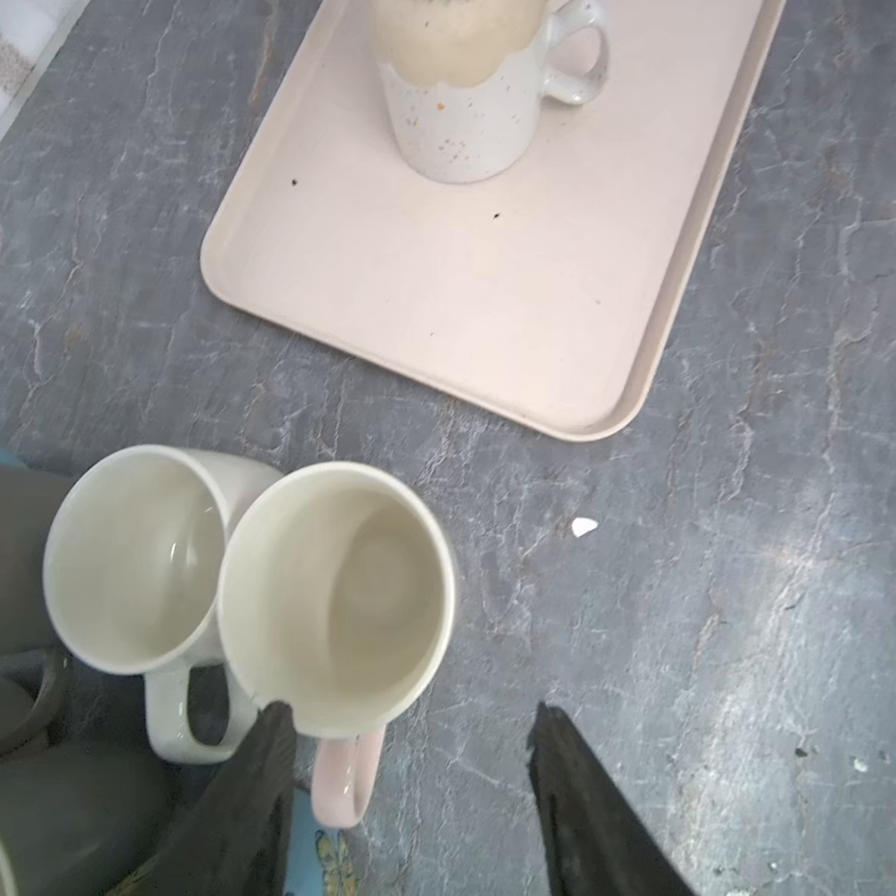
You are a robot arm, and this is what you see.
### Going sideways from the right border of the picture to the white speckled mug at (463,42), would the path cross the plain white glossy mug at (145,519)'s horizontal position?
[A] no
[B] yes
[A]

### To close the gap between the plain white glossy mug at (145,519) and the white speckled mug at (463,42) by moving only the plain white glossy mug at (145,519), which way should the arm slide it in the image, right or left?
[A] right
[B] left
[A]

